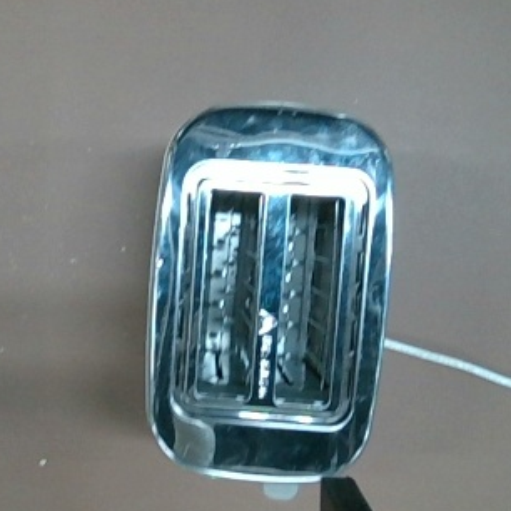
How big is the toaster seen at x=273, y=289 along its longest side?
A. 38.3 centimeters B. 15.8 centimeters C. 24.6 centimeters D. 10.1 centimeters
C
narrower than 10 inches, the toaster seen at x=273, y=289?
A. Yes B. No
A
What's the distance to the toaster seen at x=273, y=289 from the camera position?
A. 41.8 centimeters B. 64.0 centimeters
A
